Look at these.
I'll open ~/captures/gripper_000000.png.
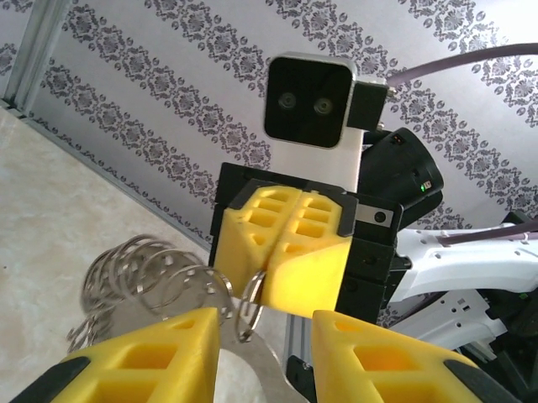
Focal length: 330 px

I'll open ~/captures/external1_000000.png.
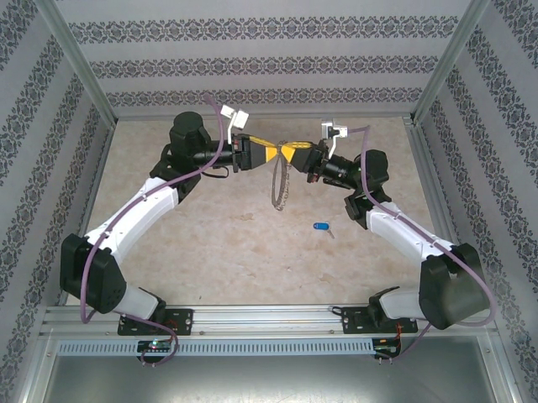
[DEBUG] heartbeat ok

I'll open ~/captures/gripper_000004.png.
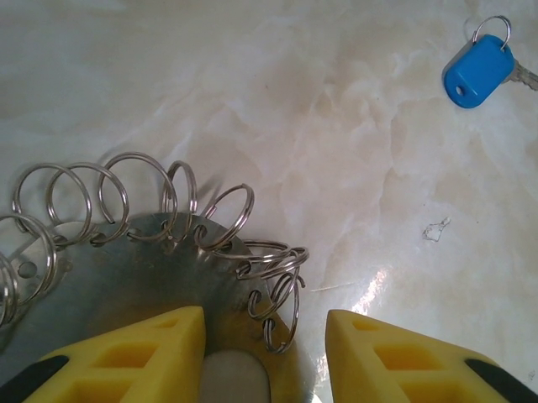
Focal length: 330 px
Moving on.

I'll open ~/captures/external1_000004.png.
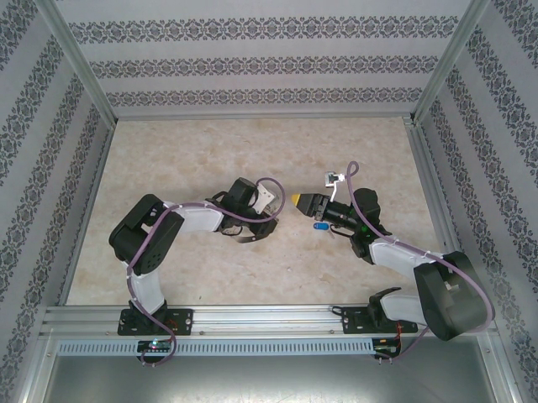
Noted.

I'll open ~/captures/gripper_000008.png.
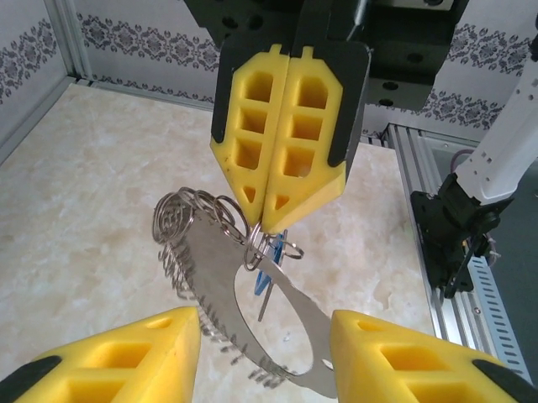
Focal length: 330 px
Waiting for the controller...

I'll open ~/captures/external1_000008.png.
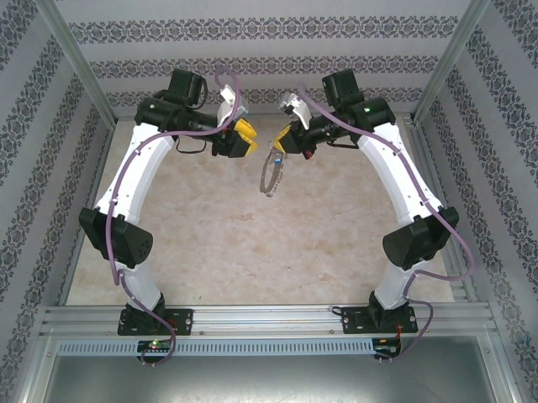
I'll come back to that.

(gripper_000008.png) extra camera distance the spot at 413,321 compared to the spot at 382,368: 42 centimeters
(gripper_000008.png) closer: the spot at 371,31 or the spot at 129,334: The spot at 129,334
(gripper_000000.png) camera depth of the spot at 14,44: 62 centimeters
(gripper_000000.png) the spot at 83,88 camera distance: 69 centimeters
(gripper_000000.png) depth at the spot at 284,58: 15 centimeters
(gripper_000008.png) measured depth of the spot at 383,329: 8 centimeters
